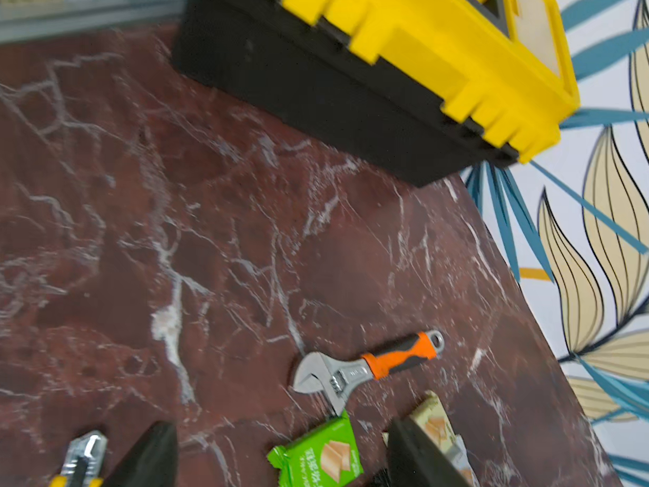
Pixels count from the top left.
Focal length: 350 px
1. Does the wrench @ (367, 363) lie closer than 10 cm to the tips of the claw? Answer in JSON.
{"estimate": false}
